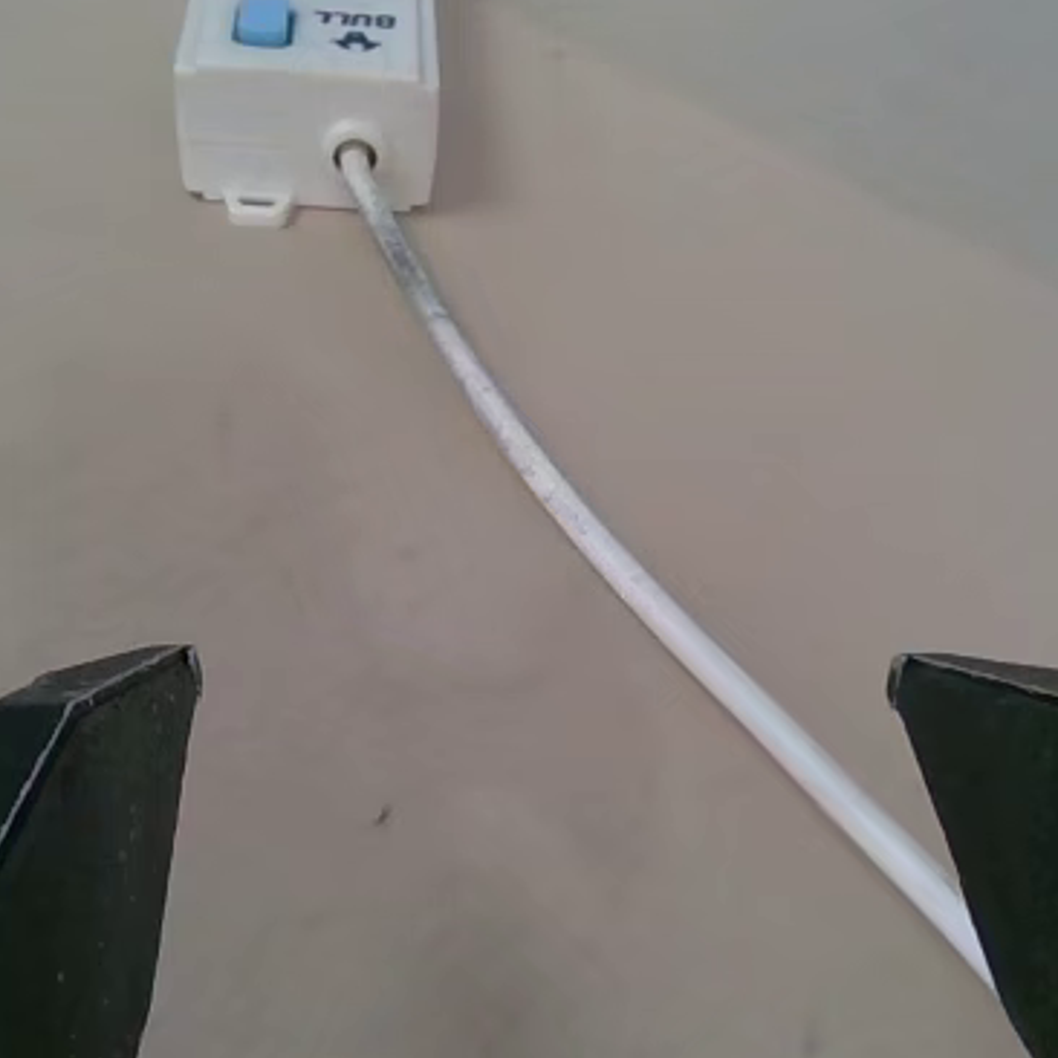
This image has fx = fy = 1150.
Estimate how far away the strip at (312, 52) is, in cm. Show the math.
True size ≈ 5.6 cm
Edge pixels: (177, 52), (437, 52)
Size in the image = 437 − 177 = 260 px
Depth = focal length × true size / size in the image = 1150 × 5.6 / 260 = 24.8 cm
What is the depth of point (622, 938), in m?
0.177
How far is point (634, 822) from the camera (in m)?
0.191
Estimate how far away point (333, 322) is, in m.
0.245
